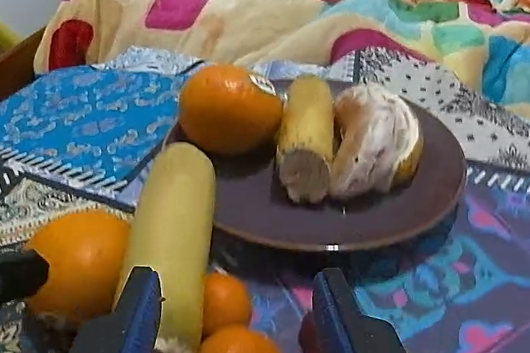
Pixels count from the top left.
Q: Suppose the picture is rotated 270 degrees clockwise. Is the brown plate at <424, 199> then in the bottom or top half?
A: top
Q: Were the long yellow-green fruit at <173, 229> swapped with the cut banana, would the long yellow-green fruit at <173, 229> move toward the right side of the frame?
A: yes
Q: Hit the brown plate at <424, 199> from its left side, as seen in the image: would it move toward the picture's middle?
A: no
Q: If the image were rotated by 180 degrees, would the peeled citrus lie to the left or right of the large orange at <80, 266>?
A: left
